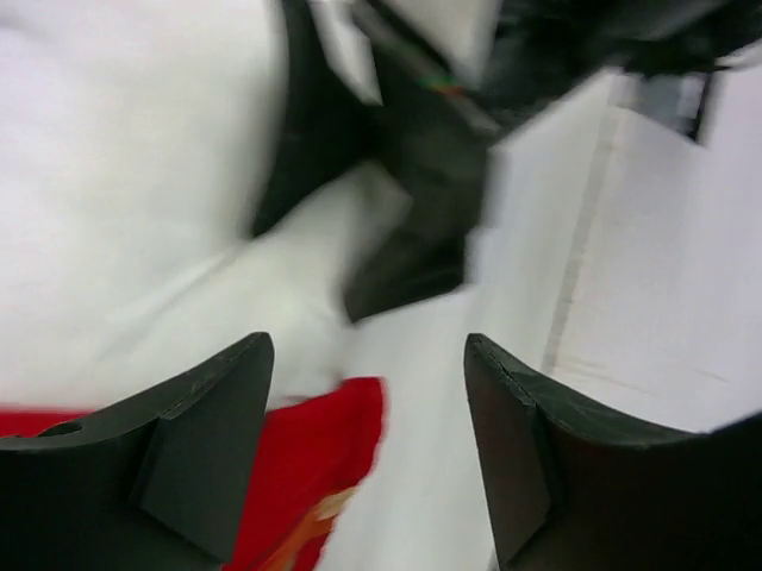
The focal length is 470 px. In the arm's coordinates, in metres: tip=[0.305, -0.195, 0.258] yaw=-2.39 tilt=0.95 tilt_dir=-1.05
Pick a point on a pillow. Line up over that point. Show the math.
Pillow: at (119, 179)
Going straight down, the gripper lands at: (284, 315)
Error right in the picture ≈ -0.122 m
Error up in the picture ≈ 0.105 m
Picture right, in the arm's axes = (cos(yaw), sin(yaw)) = (cos(-2.39), sin(-2.39)) = (-0.731, -0.683)
Picture up, in the arm's axes = (-sin(yaw), cos(yaw)) = (0.683, -0.731)
Move = error right * picture right + error up * picture up = -0.122 * (-0.731, -0.683) + 0.105 * (0.683, -0.731) = (0.161, 0.007) m
New position = tip + move = (0.305, -0.195) + (0.161, 0.007) = (0.466, -0.188) m
Length of the move = sqrt(0.161^2 + 0.007^2) = 0.161 m
Lined up before moving (within 0.02 m)? 0.161 >= 0.02, so no
